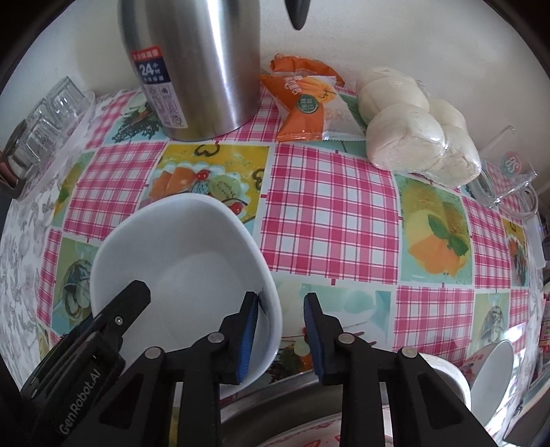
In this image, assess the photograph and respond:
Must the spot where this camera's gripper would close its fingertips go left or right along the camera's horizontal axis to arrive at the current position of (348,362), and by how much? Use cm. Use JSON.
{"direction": "right", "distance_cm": 2.6}

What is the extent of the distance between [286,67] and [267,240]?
0.197 metres

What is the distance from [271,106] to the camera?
213 millimetres

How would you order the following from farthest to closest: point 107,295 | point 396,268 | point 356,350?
1. point 396,268
2. point 107,295
3. point 356,350

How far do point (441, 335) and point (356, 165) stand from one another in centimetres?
19.4

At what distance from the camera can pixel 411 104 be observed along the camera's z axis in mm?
136

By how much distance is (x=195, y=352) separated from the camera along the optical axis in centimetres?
6.5

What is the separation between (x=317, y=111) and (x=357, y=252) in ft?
0.433

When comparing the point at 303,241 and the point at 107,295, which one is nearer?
the point at 107,295

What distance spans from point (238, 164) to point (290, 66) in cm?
13.7

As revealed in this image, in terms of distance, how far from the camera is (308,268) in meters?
0.161

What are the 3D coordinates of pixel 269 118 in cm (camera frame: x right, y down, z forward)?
(-1.0, -13.7, 20.6)

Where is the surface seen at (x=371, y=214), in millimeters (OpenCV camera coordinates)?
(83, -25, 176)

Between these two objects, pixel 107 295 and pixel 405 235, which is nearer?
pixel 107 295

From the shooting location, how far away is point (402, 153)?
157mm

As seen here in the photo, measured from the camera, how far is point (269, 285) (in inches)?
3.68

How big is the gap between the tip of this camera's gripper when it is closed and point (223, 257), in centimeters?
5.4

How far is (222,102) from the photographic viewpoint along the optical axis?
160 mm

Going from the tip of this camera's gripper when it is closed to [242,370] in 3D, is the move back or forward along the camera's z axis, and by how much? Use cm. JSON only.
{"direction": "back", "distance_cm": 6.4}

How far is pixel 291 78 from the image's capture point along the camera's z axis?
0.168 metres

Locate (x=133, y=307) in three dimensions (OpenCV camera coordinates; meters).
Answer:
(-0.085, 0.038, 0.098)

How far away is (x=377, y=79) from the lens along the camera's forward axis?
6.13 inches

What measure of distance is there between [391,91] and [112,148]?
0.327 meters

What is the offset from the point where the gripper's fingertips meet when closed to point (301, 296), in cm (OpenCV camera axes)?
(1.6, 0.5, 2.6)

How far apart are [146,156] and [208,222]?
147 mm

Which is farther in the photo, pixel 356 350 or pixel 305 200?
pixel 305 200

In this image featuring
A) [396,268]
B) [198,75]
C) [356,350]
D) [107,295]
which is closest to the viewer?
[356,350]
